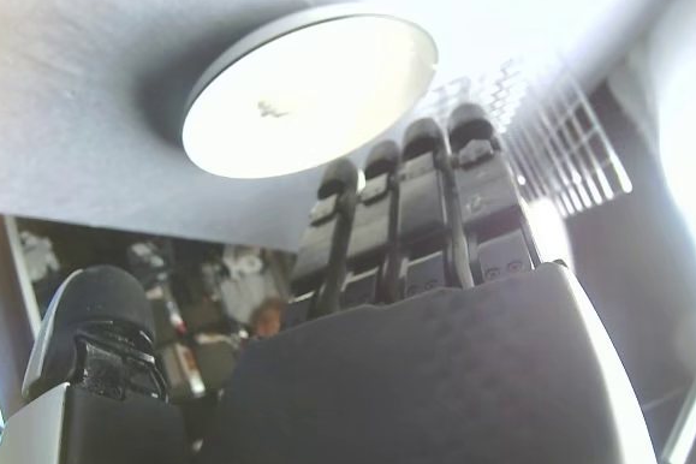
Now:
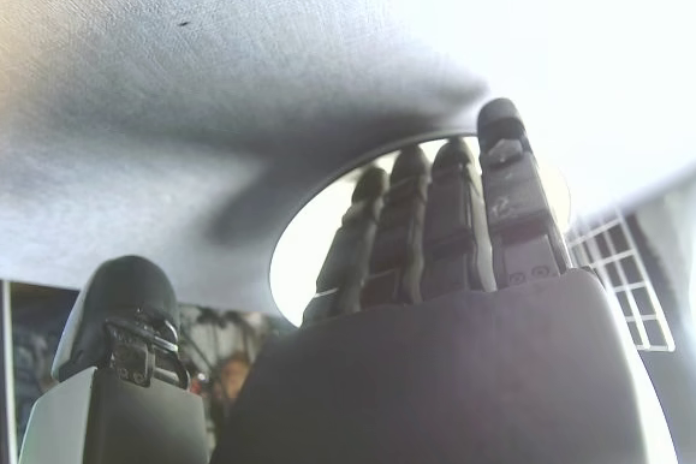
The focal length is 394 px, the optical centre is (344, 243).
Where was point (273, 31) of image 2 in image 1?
out of view
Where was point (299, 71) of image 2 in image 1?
out of view
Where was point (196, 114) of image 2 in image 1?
out of view
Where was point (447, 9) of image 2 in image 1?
out of view
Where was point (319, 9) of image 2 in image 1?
out of view
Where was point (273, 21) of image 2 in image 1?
out of view
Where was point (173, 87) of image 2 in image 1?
out of view
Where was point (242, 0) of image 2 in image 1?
out of view
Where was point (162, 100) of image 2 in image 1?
out of view
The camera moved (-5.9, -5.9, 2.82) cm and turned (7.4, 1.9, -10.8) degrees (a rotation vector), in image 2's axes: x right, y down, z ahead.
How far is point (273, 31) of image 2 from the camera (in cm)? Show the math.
Match in image 1: out of view, so can't triangulate
Estimated depth: about 11.1 cm
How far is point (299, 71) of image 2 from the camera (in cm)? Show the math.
Match in image 1: out of view, so can't triangulate
Estimated depth: about 13.0 cm
